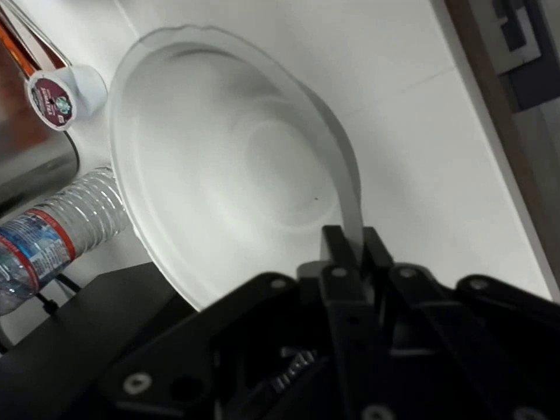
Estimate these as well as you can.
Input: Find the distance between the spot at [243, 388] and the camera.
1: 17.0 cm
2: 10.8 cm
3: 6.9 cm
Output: 2
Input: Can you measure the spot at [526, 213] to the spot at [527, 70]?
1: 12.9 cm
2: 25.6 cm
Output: 1
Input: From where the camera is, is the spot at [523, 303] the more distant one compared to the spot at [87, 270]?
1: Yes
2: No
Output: 2
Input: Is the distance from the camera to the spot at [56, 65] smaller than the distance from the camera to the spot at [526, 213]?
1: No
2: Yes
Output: 1
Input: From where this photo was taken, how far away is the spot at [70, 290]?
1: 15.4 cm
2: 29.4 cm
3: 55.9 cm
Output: 3
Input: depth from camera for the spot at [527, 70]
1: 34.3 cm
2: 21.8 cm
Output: 1
